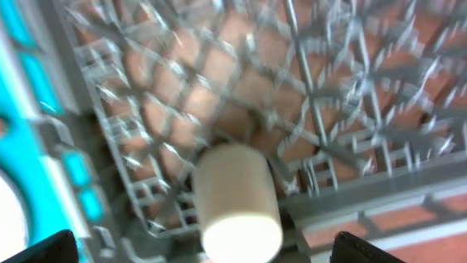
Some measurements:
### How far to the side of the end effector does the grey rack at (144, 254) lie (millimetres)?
58 mm left

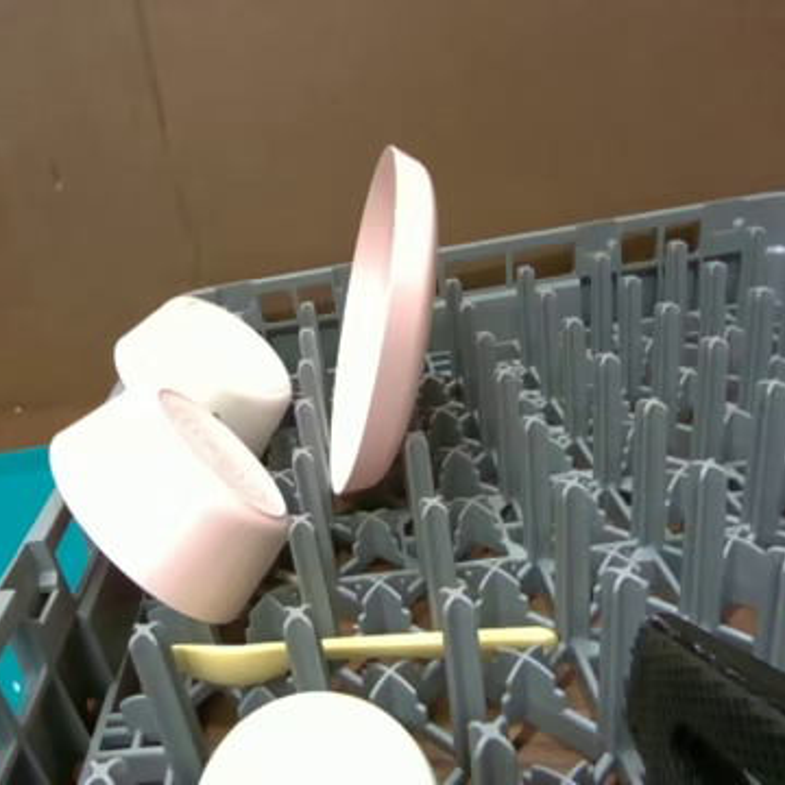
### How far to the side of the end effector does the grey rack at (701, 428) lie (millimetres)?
228 mm right

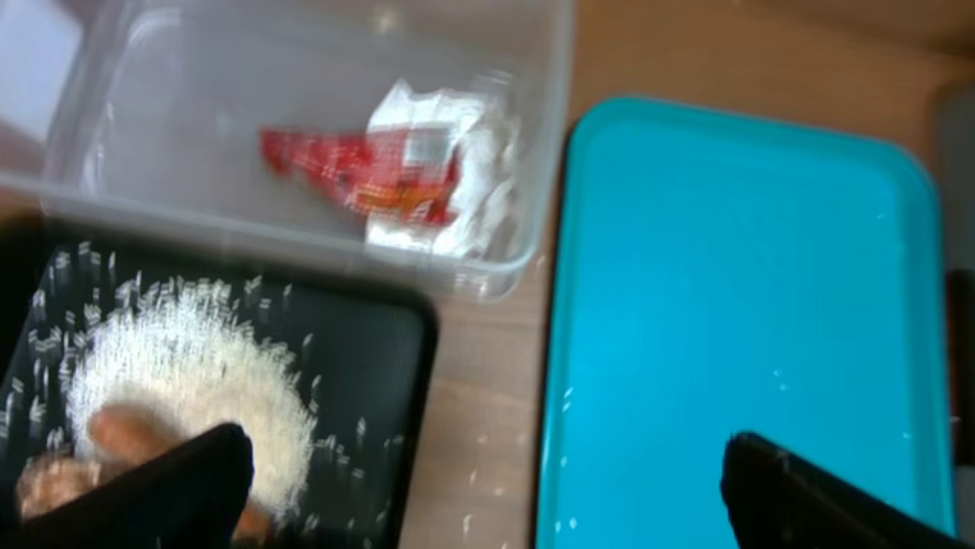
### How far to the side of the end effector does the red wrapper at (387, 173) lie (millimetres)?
64 mm left

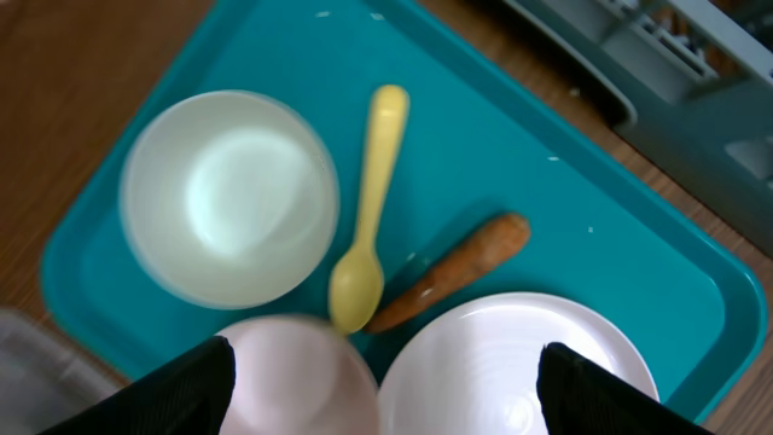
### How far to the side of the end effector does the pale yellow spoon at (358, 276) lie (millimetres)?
19 mm left

